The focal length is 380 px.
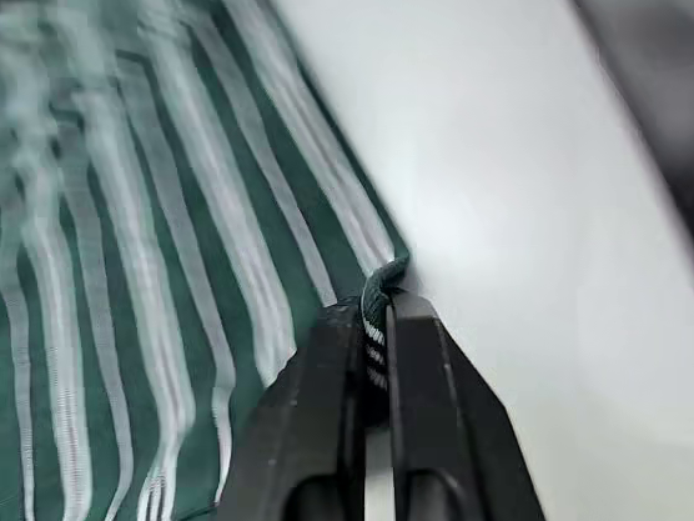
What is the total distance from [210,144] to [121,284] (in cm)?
7.3

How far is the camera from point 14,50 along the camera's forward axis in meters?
0.234

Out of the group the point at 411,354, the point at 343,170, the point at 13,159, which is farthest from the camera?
the point at 13,159

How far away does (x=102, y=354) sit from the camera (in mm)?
162

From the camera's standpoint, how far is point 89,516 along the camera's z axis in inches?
5.74

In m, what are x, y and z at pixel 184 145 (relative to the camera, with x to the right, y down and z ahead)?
(-0.074, -0.052, 0.178)

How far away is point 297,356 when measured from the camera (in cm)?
6.7

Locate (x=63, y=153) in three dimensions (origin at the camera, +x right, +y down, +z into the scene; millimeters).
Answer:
(-149, -56, 205)

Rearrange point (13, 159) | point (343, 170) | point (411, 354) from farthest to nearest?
point (13, 159), point (343, 170), point (411, 354)

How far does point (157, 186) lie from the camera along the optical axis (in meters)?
0.176

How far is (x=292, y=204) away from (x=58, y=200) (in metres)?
0.131

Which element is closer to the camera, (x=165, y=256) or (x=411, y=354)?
(x=411, y=354)

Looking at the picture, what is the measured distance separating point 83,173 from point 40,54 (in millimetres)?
96

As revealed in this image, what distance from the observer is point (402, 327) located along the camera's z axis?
7.1 cm

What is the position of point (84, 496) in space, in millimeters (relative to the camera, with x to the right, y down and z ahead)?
(-108, 97, 149)

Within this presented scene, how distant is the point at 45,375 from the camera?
16.8cm

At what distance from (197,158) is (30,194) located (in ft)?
0.339

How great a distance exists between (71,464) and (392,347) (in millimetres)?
167

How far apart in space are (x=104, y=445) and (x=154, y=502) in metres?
0.036

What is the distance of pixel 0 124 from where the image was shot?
0.223 metres

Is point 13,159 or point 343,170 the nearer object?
point 343,170

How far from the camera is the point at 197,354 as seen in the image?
150mm
